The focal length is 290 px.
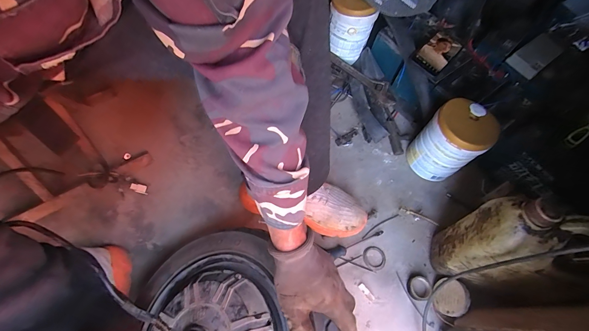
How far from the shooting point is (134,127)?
0.71 metres

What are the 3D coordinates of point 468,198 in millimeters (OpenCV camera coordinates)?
(417, 78, 702)

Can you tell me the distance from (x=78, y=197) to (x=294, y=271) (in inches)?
21.48

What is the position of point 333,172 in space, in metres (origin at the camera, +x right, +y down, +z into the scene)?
(0.098, 0.018, 0.727)

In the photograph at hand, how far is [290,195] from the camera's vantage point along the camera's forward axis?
336mm

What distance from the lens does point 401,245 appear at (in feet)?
2.12

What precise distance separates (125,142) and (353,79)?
60.7 cm

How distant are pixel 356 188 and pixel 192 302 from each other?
1.427 ft

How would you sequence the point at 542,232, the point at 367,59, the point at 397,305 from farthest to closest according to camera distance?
the point at 367,59, the point at 397,305, the point at 542,232

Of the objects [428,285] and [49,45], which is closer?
[49,45]

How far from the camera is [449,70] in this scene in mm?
719

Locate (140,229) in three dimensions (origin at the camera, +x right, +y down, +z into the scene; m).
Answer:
(-0.326, 0.135, 0.621)

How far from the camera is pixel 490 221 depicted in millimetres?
471

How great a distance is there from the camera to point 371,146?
0.76 m

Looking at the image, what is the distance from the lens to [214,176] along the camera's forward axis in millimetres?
693

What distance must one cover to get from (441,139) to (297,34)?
418mm

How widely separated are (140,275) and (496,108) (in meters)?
0.84

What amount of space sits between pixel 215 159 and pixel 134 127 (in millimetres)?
211

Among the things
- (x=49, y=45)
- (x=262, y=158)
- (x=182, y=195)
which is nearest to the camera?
(x=49, y=45)

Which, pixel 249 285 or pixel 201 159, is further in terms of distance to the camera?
pixel 201 159

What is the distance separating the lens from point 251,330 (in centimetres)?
37.6

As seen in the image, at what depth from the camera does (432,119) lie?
648mm
